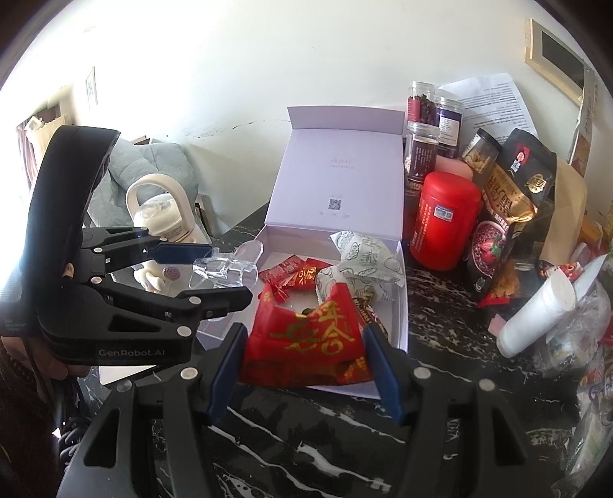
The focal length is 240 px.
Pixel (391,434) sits 18.6 cm from the camera.
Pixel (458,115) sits 29.7 cm from the camera.
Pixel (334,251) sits 38.9 cm from the camera.
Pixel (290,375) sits 9.6 cm from the camera.
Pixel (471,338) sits 26.1 cm from the camera.
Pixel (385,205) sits 35.7 cm from the camera.
